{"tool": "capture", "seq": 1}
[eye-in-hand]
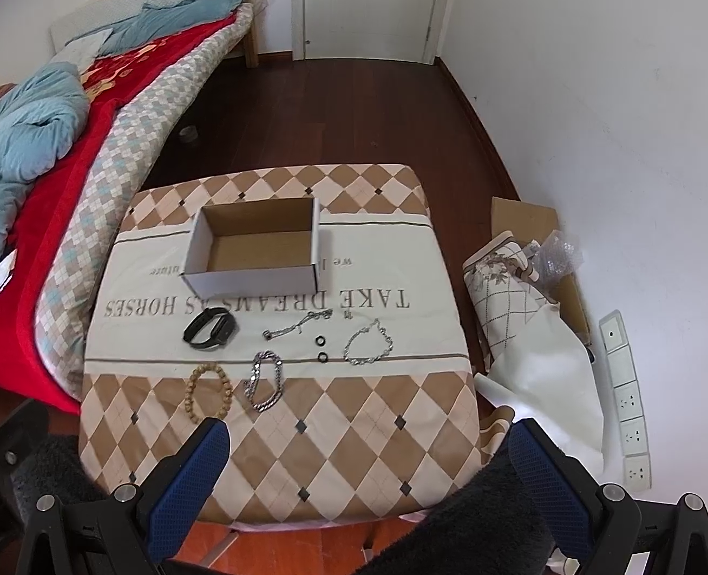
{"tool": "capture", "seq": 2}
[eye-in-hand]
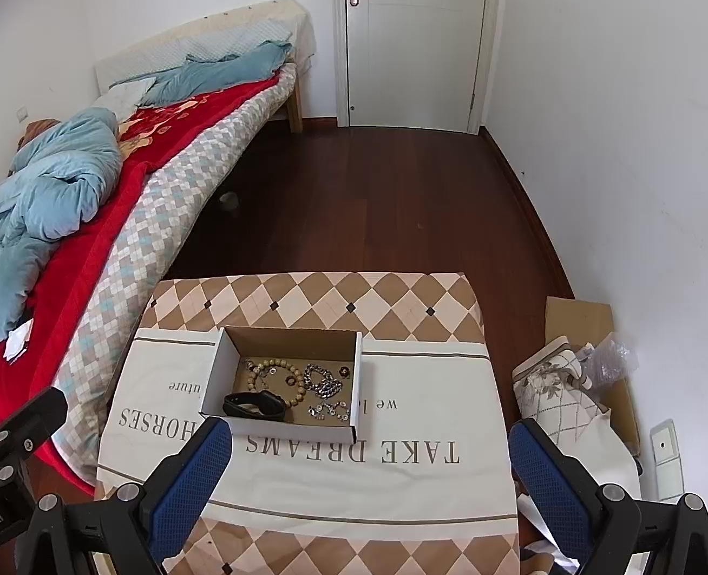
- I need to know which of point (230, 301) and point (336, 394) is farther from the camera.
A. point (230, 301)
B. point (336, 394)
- A
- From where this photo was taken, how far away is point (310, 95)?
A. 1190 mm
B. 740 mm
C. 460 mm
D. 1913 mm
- D
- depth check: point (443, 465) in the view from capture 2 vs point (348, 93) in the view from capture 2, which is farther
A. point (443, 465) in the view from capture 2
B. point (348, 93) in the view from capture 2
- B
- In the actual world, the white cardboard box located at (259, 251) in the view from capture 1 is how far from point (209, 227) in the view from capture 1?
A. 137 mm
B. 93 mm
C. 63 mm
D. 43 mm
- B
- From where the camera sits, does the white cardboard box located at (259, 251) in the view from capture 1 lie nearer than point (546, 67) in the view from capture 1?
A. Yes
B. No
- A
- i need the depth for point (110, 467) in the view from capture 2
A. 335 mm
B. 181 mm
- A
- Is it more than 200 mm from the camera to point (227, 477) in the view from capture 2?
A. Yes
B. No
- A
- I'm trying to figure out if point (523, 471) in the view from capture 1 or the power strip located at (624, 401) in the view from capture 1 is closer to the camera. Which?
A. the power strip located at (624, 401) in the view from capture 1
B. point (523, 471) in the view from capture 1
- B
